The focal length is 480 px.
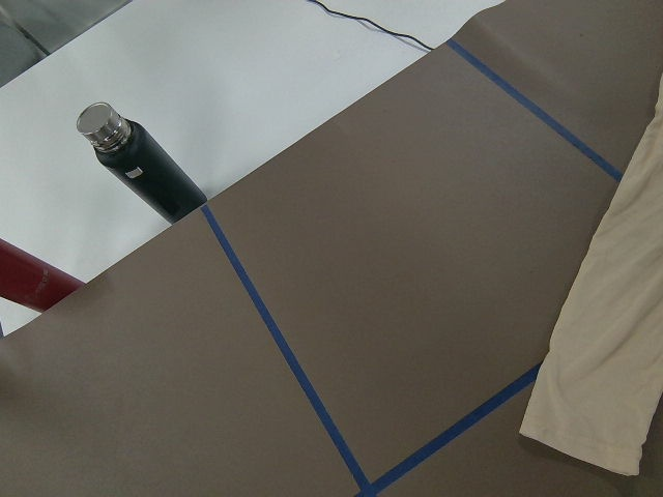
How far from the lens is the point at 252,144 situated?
31.58 inches

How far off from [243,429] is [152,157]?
14.34 inches

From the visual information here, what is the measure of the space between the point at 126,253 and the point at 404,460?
0.541 meters

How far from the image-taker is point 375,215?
0.569 metres

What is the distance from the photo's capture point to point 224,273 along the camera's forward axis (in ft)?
1.920

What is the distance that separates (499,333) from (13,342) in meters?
0.592

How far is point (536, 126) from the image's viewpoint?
56.7cm

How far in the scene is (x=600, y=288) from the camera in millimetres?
472

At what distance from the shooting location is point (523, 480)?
0.423 meters

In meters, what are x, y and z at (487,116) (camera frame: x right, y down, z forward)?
(0.190, -0.165, 0.589)

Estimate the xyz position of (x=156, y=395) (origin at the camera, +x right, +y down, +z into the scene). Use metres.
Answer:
(-0.196, 0.161, 0.539)

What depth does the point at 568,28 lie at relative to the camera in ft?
2.019

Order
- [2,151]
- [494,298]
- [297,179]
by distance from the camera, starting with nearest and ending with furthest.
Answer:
[494,298] < [297,179] < [2,151]

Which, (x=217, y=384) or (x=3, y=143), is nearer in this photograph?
(x=217, y=384)

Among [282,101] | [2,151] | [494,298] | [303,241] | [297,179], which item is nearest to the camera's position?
[494,298]

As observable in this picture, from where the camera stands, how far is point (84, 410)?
0.552m

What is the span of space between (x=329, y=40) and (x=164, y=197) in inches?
16.65

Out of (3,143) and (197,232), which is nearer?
(197,232)

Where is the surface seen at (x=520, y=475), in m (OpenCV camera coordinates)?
(0.167, 0.199, 0.425)

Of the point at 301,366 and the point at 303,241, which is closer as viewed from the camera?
the point at 301,366

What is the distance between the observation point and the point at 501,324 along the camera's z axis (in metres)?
0.483

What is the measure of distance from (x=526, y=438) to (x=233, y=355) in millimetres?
308

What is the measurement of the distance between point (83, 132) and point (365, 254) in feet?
1.214
